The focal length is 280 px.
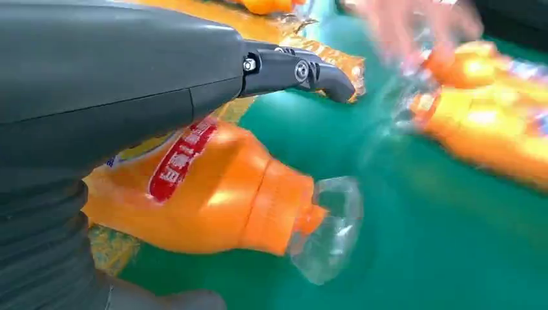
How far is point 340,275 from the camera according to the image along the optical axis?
0.589ft

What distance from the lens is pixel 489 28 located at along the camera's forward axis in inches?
22.08

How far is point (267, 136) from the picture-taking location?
27.1 cm

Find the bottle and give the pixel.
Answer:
[214,194]
